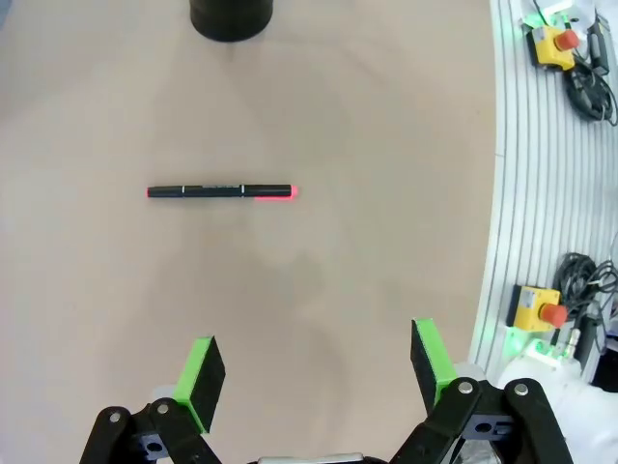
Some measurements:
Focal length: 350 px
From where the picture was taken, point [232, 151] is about 30 cm away.
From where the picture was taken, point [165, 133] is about 29 cm away.
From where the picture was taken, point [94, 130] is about 27 cm away.
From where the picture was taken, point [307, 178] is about 32 cm away.
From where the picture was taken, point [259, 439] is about 33 cm away.
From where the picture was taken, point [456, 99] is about 35 cm away.
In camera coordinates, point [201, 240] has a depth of 30 cm.
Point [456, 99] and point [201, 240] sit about 31 cm from each other.
